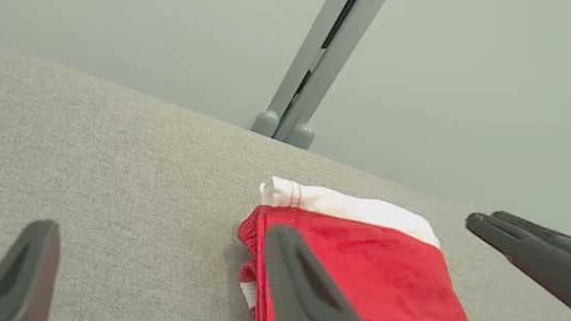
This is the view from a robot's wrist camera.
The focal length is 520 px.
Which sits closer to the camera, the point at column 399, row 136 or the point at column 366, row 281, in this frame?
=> point at column 366, row 281
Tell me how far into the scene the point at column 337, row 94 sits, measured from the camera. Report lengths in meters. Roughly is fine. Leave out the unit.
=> 0.94
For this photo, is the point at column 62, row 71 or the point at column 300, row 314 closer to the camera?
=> point at column 300, row 314
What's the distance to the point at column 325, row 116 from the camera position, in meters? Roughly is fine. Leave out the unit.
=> 0.96
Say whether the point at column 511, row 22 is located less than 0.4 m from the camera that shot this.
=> No
